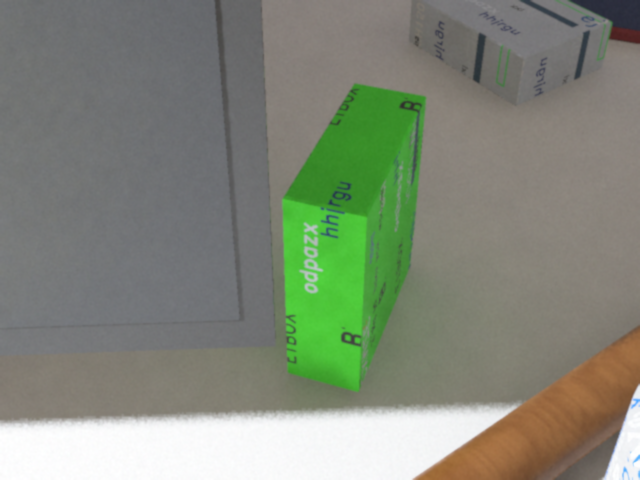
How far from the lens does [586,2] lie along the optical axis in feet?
1.81

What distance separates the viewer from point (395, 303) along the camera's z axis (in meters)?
0.36

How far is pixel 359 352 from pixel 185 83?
0.497 feet

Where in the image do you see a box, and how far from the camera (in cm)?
(512, 42), 47.0 cm

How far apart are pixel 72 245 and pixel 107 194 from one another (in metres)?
0.02

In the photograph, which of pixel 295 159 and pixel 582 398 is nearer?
pixel 582 398

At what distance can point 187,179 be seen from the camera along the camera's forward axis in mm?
205

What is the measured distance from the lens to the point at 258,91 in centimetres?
19.1

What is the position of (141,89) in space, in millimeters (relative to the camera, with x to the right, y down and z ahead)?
(-37, -32, 189)

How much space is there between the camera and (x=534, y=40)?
1.549 ft

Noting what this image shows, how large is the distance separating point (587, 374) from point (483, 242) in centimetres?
10.2

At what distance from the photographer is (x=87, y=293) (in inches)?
8.90

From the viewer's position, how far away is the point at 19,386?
332 millimetres

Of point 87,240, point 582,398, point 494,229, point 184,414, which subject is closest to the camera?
point 87,240

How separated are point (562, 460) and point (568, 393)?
0.02 m

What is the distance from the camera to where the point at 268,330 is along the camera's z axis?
0.24 meters

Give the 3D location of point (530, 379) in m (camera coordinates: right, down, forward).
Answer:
(0.078, 0.052, 0.335)

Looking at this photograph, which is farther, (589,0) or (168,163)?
(589,0)
